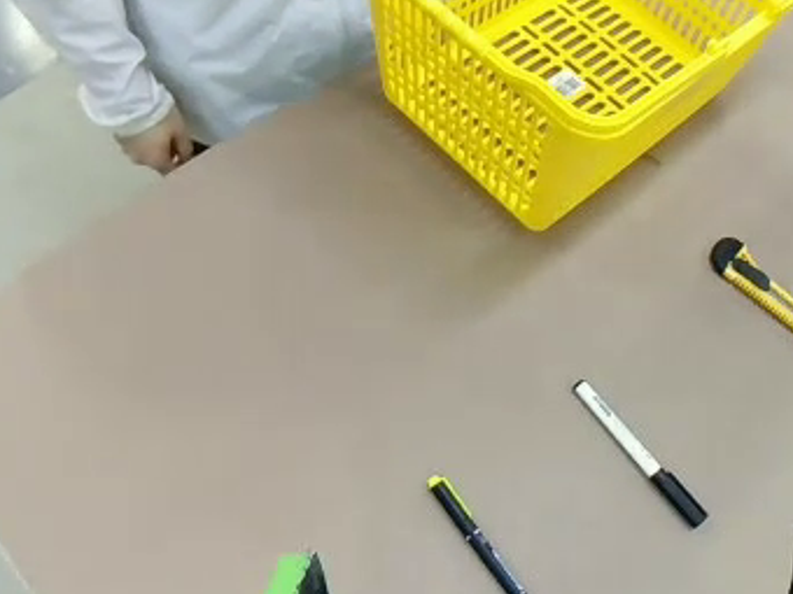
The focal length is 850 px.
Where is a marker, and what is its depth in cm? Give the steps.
Position in the image: (654, 471)
Endpoints: (576, 383), (701, 522)
Size in the image = sqrt((701 - 576)^2 + (522 - 383)^2) = 187 px
Real size: about 13.7 cm
Depth = focal length * real size / size in the image = 850 * 13.7 / 187 = 62.3 cm
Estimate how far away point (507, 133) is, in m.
0.57
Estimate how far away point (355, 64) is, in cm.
79.1
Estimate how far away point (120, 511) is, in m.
0.52
